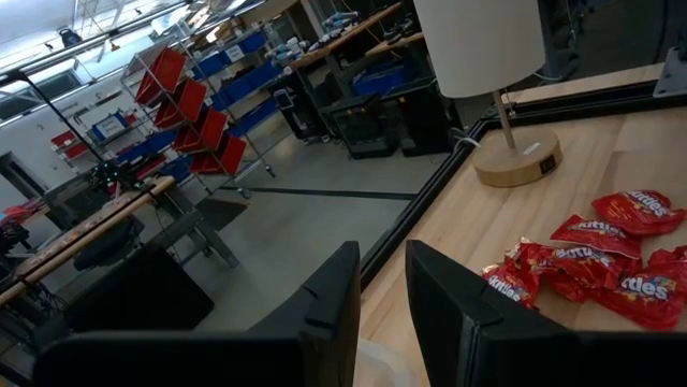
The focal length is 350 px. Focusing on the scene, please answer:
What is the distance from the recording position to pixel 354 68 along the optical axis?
11.494ft

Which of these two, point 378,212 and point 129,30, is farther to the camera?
point 129,30

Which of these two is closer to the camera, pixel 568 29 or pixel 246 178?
pixel 568 29

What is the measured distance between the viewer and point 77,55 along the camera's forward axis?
4.54 m

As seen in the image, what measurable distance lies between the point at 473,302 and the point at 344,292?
0.082 ft

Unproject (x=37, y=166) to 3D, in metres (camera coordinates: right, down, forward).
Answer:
(-3.902, -0.385, 4.345)

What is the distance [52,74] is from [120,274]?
12.850 feet

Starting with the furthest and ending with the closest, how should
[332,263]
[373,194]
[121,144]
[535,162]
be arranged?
[121,144]
[373,194]
[535,162]
[332,263]

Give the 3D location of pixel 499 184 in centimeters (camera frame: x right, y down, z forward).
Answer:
(25.9, -2.1, 58.2)

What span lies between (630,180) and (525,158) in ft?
0.46

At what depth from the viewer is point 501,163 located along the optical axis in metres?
0.58

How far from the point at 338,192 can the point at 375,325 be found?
2495mm

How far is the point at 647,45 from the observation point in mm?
2423

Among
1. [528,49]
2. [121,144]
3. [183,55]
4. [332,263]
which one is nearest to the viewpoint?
[332,263]

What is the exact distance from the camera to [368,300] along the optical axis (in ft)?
1.68

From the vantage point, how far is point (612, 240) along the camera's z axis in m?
0.36

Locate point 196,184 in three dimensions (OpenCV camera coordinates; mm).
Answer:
(-2109, -173, 4915)

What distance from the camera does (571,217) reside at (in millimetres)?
431

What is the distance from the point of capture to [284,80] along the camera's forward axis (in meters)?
3.96

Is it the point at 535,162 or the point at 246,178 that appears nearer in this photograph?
the point at 535,162

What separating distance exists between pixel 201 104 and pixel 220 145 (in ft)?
1.47

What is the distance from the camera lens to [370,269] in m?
0.55

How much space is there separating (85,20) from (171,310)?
177.77 inches
